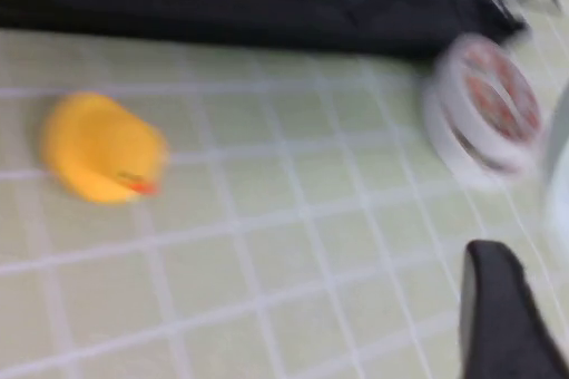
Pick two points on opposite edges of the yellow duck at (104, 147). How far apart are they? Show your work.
Real span ≈ 4.3 cm
Edge pixels: (75, 192), (129, 111)
Apparent span = √((129 - 75)² + (192 - 111)²) = 97 px
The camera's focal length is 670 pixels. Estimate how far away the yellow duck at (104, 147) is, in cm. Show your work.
Depth = focal length · real span / apparent span = 670 · 4.3 / 97 = 29.7 cm
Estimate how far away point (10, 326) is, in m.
0.27
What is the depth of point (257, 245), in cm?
35.6
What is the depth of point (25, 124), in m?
0.31
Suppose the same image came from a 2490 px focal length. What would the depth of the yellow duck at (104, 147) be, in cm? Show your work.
Depth = focal length · real span / apparent span = 2490 · 4.3 / 97 = 110.4 cm
